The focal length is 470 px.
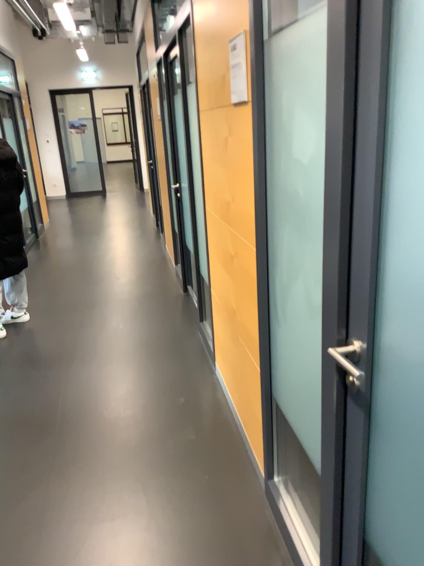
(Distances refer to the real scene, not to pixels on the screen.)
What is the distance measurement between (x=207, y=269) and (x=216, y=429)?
87 cm

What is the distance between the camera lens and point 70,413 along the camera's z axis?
2625 mm

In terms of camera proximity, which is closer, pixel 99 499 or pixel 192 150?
pixel 99 499

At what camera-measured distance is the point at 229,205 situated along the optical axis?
2045mm

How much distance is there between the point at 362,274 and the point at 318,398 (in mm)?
458

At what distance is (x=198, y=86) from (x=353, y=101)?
1525mm

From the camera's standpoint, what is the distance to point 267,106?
1402 mm

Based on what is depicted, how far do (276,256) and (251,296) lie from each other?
33cm

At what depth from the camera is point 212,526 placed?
1.83 metres

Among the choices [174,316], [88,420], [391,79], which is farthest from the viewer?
[174,316]

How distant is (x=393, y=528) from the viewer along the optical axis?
1.01m

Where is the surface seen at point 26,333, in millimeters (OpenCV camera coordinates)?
(-1475, 456, 3744)

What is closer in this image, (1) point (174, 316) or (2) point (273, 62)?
(2) point (273, 62)

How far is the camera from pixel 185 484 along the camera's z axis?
6.76 ft

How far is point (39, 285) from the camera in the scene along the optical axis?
4750 millimetres

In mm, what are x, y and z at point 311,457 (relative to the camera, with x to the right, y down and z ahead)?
(296, 533, 1382)

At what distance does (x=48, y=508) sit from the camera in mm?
1975

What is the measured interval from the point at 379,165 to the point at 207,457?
1.73 metres

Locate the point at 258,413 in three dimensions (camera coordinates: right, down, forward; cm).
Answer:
(20, 59, 202)

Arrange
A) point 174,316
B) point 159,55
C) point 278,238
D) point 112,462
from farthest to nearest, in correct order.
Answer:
point 159,55, point 174,316, point 112,462, point 278,238

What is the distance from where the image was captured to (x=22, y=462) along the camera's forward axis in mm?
2266

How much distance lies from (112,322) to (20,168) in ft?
4.79

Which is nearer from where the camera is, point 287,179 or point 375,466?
point 375,466
